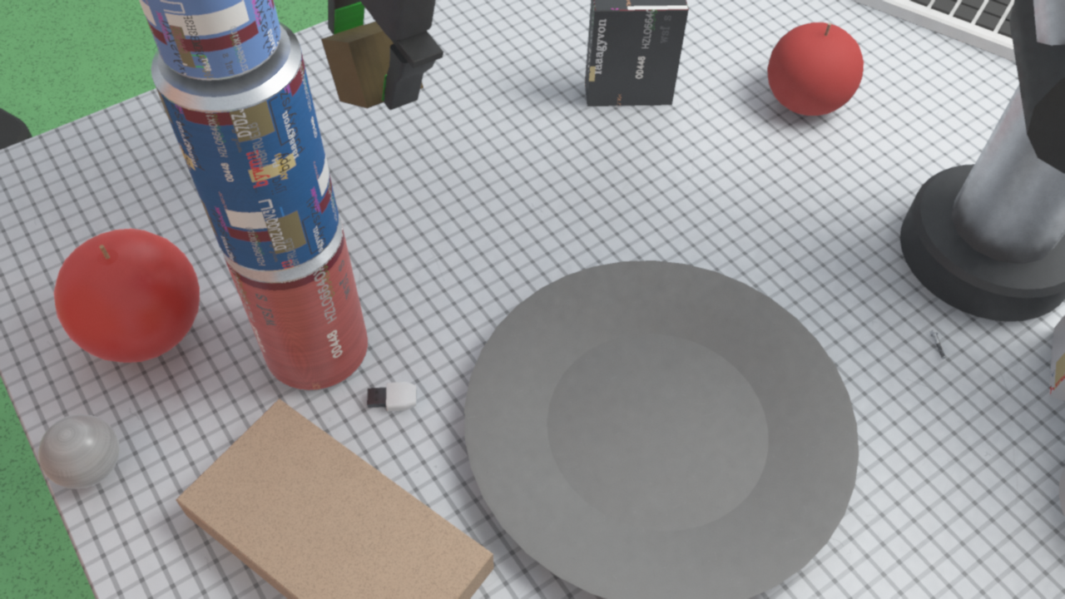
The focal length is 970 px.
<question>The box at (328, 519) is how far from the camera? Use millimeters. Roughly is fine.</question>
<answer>About 536 mm.</answer>
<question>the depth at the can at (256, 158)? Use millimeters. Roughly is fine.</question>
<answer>Roughly 442 mm from the viewpoint.</answer>
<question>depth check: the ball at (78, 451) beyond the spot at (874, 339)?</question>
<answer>no</answer>
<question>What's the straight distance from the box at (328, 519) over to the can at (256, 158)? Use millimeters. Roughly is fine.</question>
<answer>My estimate is 209 mm.</answer>
